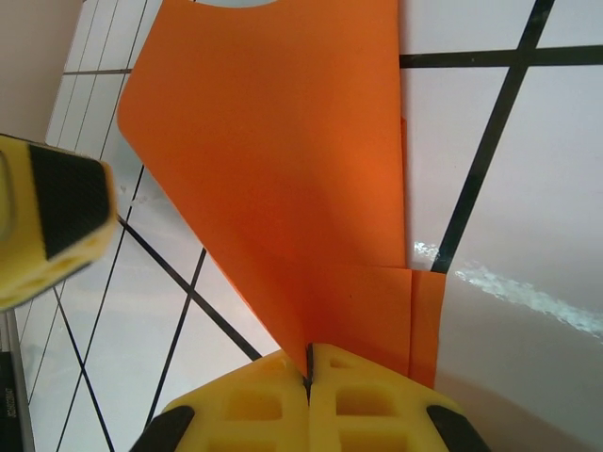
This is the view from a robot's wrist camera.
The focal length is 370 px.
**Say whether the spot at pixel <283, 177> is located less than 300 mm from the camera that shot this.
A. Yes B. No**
A. Yes

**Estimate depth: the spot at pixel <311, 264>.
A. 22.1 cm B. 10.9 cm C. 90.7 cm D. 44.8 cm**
B. 10.9 cm

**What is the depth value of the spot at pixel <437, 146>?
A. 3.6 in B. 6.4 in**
A. 3.6 in

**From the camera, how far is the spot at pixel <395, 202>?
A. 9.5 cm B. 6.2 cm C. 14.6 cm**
A. 9.5 cm

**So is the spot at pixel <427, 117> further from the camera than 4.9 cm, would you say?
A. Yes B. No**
A. Yes

